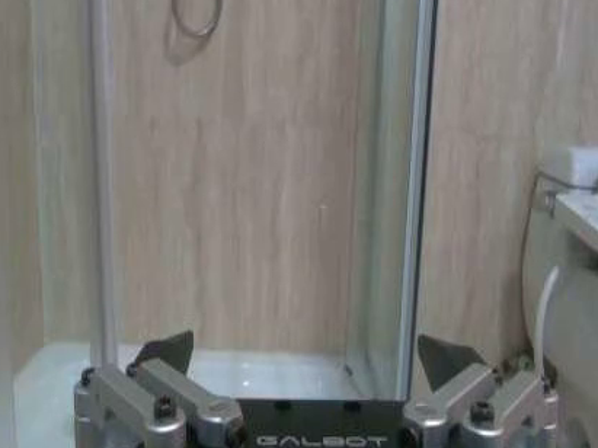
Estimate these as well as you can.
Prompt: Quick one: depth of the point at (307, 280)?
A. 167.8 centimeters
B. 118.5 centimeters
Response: B

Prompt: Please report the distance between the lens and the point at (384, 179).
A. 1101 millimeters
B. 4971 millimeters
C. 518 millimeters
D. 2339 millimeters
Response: A

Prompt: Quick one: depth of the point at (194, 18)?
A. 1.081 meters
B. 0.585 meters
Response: A

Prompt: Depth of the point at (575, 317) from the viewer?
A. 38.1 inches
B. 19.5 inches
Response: A

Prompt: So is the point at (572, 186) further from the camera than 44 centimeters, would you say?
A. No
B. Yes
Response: B

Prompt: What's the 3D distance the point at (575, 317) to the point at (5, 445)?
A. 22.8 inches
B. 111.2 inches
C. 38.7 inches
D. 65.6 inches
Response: C

